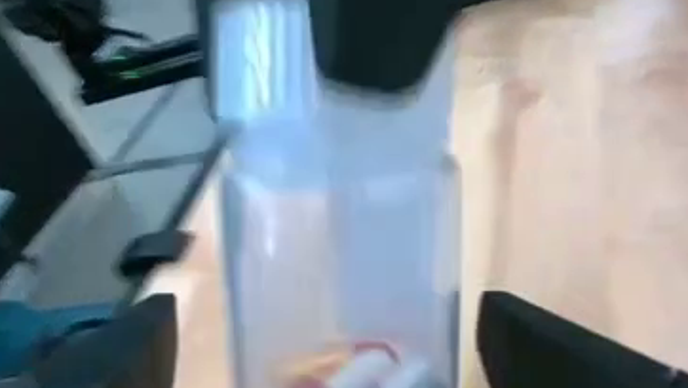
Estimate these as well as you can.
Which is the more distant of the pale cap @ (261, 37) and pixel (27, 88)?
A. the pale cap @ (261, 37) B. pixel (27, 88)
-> B
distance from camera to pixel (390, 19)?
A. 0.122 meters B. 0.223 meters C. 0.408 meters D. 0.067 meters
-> D
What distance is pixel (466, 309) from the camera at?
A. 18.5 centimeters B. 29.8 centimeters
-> B
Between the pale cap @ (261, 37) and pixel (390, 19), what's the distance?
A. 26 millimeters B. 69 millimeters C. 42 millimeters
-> A
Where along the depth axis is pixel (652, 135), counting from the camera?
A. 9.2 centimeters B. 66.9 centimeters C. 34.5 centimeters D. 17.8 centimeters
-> C
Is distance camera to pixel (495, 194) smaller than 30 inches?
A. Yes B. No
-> A
